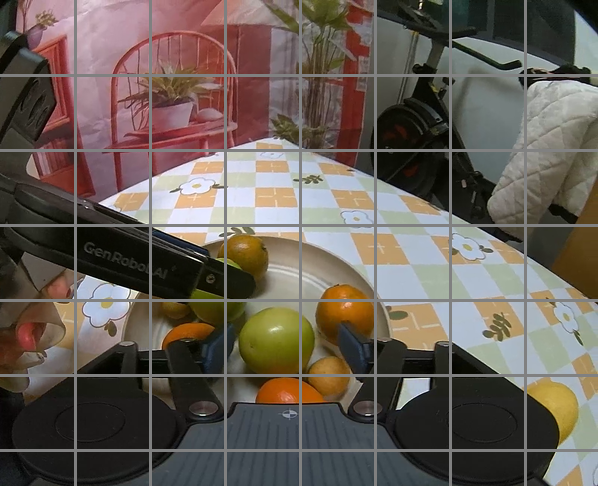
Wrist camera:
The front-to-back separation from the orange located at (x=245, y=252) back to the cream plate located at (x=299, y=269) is 1.3 inches.
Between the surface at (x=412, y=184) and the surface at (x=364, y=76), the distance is 20.7 inches.
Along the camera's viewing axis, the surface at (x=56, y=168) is 25.7 inches out.
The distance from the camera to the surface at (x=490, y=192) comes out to 28.9 inches.
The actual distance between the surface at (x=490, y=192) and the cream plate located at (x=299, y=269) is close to 33.8 inches.
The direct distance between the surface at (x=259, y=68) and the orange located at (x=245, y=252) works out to 32.1 inches.
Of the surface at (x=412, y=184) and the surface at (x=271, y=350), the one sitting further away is the surface at (x=412, y=184).
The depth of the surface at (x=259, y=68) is 29.4 inches.
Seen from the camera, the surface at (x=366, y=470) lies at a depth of 1.5 inches.
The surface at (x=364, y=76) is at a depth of 33.9 inches.
